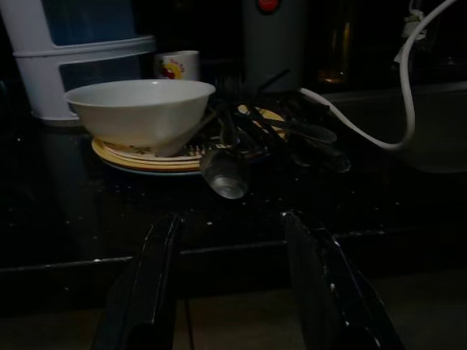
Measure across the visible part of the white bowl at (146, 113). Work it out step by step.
Real size: about 11.9 cm
Opposite edges: (77, 113), (203, 113)
Size in pixels = 203 - 77 = 126 px
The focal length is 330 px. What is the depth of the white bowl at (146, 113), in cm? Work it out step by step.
Depth = focal length * real size / size in pixels = 330 * 11.9 / 126 = 31.2 cm
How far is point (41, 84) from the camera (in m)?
0.487
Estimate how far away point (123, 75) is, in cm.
52.0
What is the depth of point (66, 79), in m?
0.480
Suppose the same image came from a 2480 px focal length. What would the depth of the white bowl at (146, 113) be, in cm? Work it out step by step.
Depth = focal length * real size / size in pixels = 2480 * 11.9 / 126 = 234.2 cm
